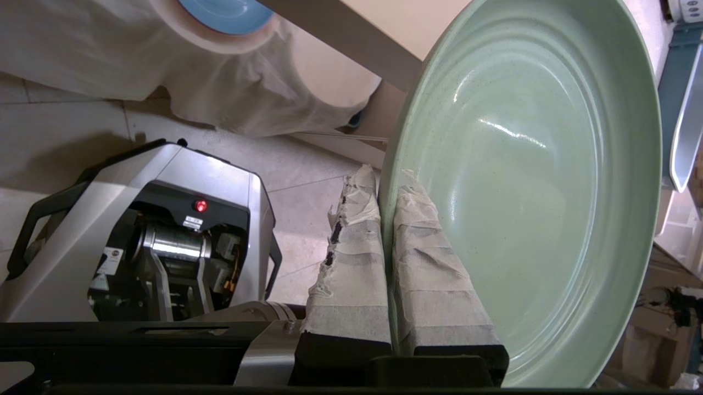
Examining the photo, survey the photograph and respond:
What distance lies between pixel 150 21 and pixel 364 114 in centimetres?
45.9

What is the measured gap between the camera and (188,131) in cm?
103.5

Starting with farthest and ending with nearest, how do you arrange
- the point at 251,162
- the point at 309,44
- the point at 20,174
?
the point at 251,162, the point at 20,174, the point at 309,44

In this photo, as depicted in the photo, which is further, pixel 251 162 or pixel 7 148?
pixel 251 162

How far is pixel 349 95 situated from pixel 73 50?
47.8 cm

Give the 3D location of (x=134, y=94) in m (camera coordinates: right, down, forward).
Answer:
(-0.410, -0.203, 0.664)

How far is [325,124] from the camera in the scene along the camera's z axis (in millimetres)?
827

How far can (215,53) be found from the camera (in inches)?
23.08

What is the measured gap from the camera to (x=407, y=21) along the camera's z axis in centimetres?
28.8

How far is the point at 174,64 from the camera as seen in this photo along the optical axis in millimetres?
602

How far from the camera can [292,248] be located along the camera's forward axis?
1346mm

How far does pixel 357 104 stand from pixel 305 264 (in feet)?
2.565

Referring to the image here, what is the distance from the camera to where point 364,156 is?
119.6cm

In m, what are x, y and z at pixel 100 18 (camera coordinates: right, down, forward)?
(-0.358, -0.262, 0.501)

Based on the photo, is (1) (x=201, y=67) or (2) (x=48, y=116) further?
(2) (x=48, y=116)

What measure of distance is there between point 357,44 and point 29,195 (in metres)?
0.939

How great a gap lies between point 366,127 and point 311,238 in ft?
2.204

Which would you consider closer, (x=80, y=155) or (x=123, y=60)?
(x=123, y=60)

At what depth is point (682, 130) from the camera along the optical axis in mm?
890

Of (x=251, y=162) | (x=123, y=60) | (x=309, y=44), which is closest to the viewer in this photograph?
(x=123, y=60)

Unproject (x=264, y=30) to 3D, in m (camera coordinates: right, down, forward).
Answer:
(-0.156, -0.302, 0.623)

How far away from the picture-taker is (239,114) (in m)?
0.781

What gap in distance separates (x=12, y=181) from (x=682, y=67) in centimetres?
155.1
